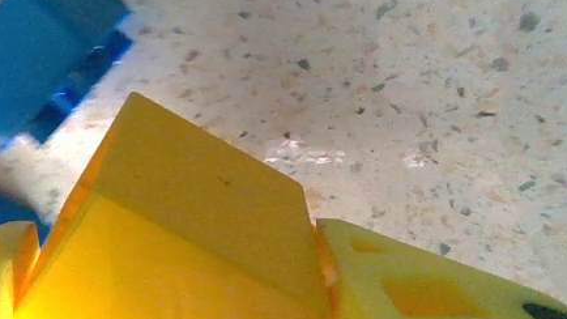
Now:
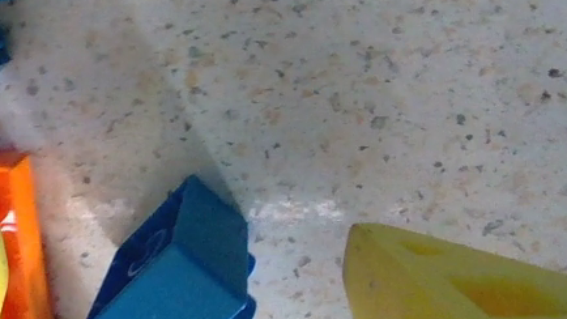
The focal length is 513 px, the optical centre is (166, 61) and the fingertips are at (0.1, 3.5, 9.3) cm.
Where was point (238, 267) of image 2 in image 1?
[94, 24]
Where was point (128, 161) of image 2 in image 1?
out of view
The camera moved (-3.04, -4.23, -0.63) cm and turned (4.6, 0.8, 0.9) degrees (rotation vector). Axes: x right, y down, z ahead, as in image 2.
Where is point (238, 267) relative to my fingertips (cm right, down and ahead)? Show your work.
Match in image 1: (94, 24)
Lens distortion: small
Without the rotation = (94, 24) rotated by (-4.6, -0.8, -0.9) degrees = (87, 66)
Shift in y = 66 − 267 = -201 px
Pixels from centre = 66 − 61 = 5 px
Depth = (focal length × move down − pixels from centre × move ahead) ÷ shift = (513 × (-4.23) − 5 × (-0.63)) ÷ (-201) = (-2169.99 − (-3.15)) ÷ (-201) = -2166.84 ÷ (-201) = 10.8 cm
Right of the camera = (x − centre x) × depth ÷ focal length = (238 − 166) × 10.8 ÷ 513 = 1.5 cm
Down from the camera = (y − centre y) × depth ÷ focal length = (267 − 61) × 10.8 ÷ 513 = 4.3 cm
From the fingertips = (right, down, depth) − fingertips = (1.5, 4.3, 10.8) − (0.1, 3.5, 9.3) = (1.4, 0.8, 1.5) cm
Would the fingertips close on that exact spot? maybe
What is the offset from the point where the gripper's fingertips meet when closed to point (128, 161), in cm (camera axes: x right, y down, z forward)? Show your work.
Match in image 1: out of view, so can't triangulate
Estimated depth ≈ 13.1 cm
Right of the camera = (x − centre x) × depth ÷ focal length = (128 − 166) × 13.1 ÷ 513 = -1.0 cm
Down from the camera = (y − centre y) × depth ÷ focal length = (161 − 61) × 13.1 ÷ 513 = 2.6 cm
From the fingertips = (right, down, depth) − fingertips = (-1.0, 2.6, 13.1) − (0.1, 3.5, 9.3) = (-1.1, -0.9, 3.8) cm
Would the fingertips close on that exact spot? no
